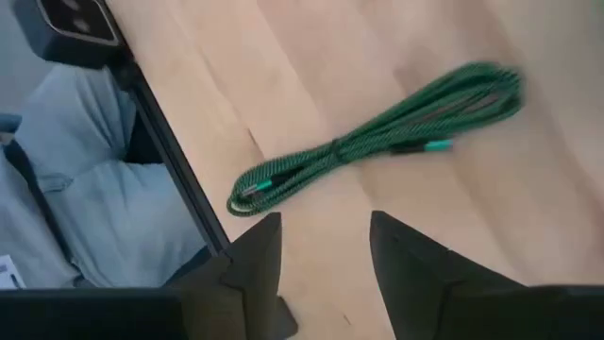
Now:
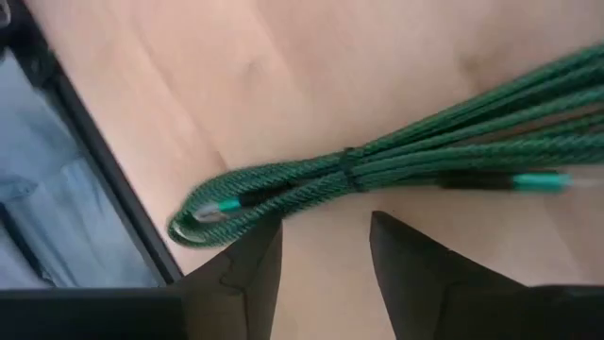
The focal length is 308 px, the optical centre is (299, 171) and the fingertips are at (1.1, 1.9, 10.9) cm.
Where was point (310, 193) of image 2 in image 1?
[315, 170]
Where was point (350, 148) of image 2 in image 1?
[337, 139]
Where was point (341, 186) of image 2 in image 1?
[333, 162]
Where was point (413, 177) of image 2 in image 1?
[374, 151]
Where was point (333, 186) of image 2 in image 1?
[328, 163]
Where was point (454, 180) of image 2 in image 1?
[397, 150]
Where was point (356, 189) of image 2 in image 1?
[342, 162]
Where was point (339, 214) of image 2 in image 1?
[333, 182]
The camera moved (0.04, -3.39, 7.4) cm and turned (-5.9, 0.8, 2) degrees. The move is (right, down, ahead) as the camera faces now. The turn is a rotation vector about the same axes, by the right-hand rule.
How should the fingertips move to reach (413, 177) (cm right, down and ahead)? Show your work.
In image 1: (374, 151)
Lens distortion: small
Corrected for the turn = (374, 151) rotated by (5.9, -0.8, -2) degrees = (369, 116)
Disparity in y = 116 − 177 = -61 px
Pixels from centre = 116 − 171 = -55 px
Depth = (focal length × move down − pixels from centre × move ahead) / disparity = (308 × (-3.39) − (-55) × 7.4) / (-61) = (-1044.12 − (-407)) / (-61) = -637.12 / (-61) = 10.4 cm
Right of the camera = (x − centre x) × depth / focal length = (413 − 299) × 10.4 / 308 = 3.8 cm
Down from the camera = (y − centre y) × depth / focal length = (177 − 171) × 10.4 / 308 = 0.2 cm
From the fingertips = (right, down, depth) − fingertips = (3.8, 0.2, 10.4) − (1.1, 1.9, 10.9) = (2.7, -1.7, -0.5) cm
Is that point where the fingertips would close? maybe
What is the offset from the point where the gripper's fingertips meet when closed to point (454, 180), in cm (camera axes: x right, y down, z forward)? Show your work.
In image 1: (397, 150)
Lens distortion: small
Corrected for the turn = (397, 150) rotated by (5.9, -0.8, -2) degrees = (392, 115)
Disparity in y = 115 − 180 = -65 px
Pixels from centre = 115 − 171 = -56 px
Depth = (focal length × move down − pixels from centre × move ahead) / disparity = (308 × (-3.39) − (-56) × 7.4) / (-65) = (-1044.12 − (-414.4)) / (-65) = -629.72 / (-65) = 9.7 cm
Right of the camera = (x − centre x) × depth / focal length = (454 − 299) × 9.7 / 308 = 4.9 cm
Down from the camera = (y − centre y) × depth / focal length = (180 − 171) × 9.7 / 308 = 0.3 cm
From the fingertips = (right, down, depth) − fingertips = (4.9, 0.3, 9.7) − (1.1, 1.9, 10.9) = (3.8, -1.6, -1.2) cm
Is that point where the fingertips would close? no
